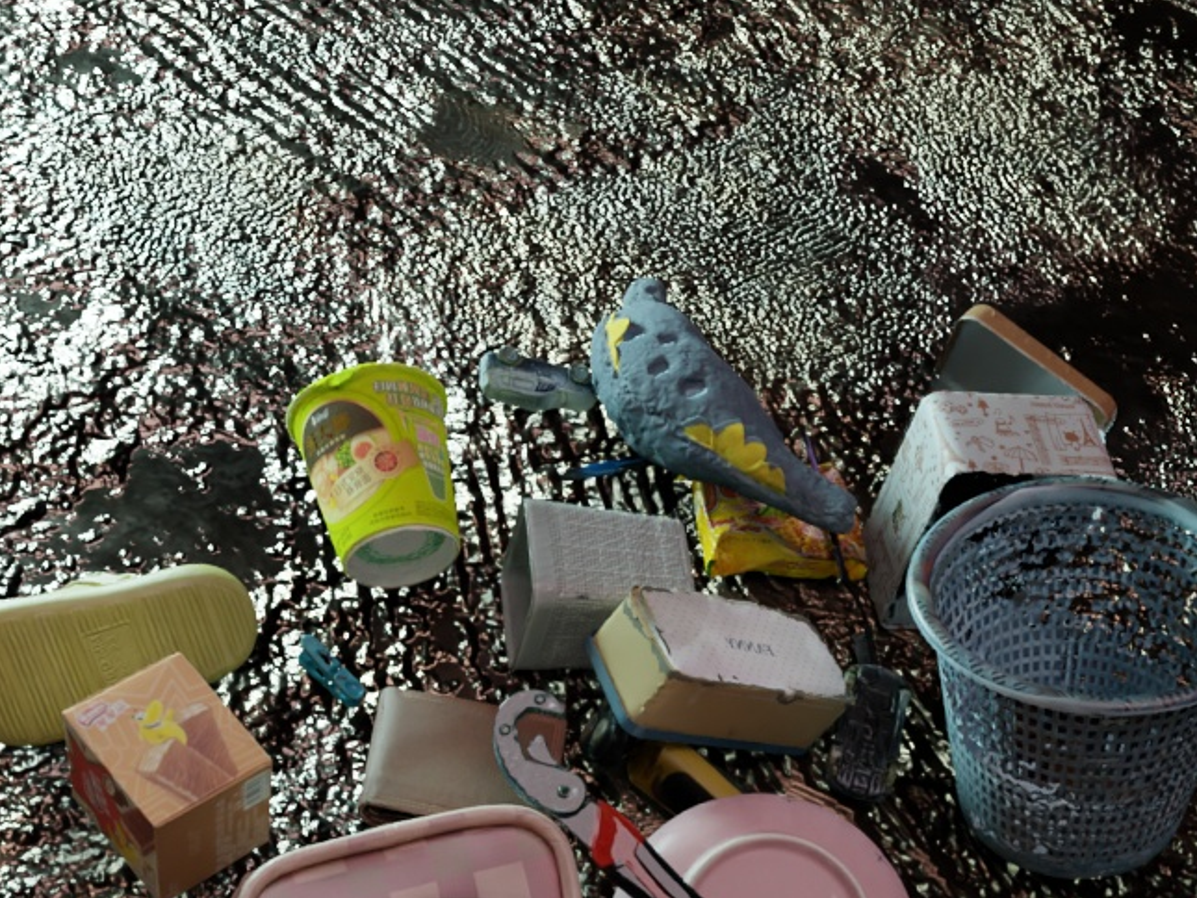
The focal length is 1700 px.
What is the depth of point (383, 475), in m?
1.095
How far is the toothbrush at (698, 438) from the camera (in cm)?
129.0
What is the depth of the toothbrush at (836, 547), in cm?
121.8
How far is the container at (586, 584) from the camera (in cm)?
114.6
